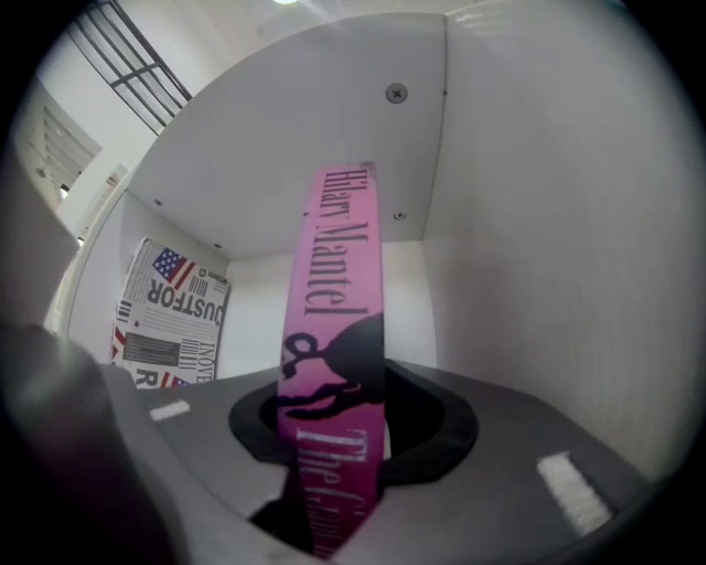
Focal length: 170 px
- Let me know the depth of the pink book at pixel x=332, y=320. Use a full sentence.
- The pink book at pixel x=332, y=320 is at a depth of 2.5 inches.
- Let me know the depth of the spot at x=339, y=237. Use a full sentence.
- The spot at x=339, y=237 is at a depth of 3.1 inches.
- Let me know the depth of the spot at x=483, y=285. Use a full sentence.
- The spot at x=483, y=285 is at a depth of 3.2 inches.
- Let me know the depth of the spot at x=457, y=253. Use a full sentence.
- The spot at x=457, y=253 is at a depth of 4.5 inches.
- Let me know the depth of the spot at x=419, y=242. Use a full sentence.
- The spot at x=419, y=242 is at a depth of 8.8 inches.
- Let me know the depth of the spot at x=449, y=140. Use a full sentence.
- The spot at x=449, y=140 is at a depth of 3.4 inches.
